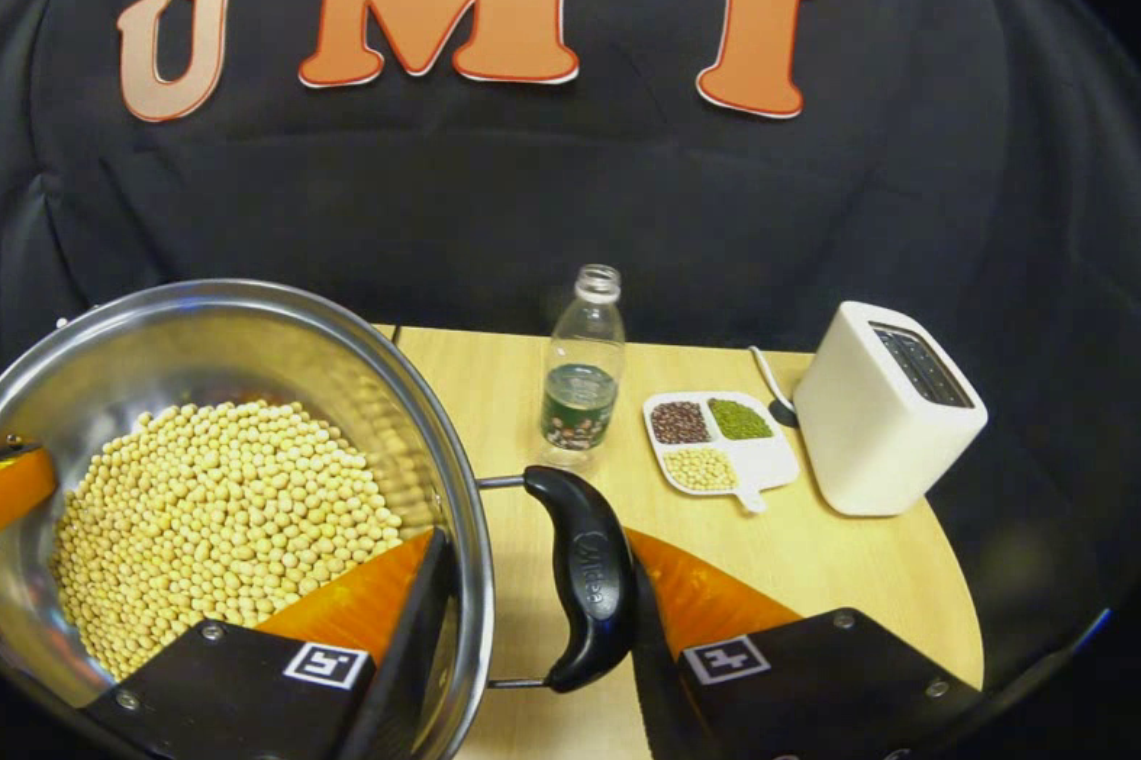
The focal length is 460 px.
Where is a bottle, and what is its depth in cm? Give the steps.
Position in the image: (583, 361)
Edges: (546, 363), (621, 370)
Apparent size = sqrt((621 - 546)^2 + (370 - 363)^2) = 75 px
Actual size: about 5.7 cm
Depth = focal length * actual size / apparent size = 460 * 5.7 / 75 = 35.0 cm
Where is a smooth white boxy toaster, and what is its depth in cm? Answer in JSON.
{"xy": [886, 402], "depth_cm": 30.8}
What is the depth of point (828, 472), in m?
0.371
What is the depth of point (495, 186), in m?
0.573
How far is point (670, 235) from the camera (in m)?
0.607
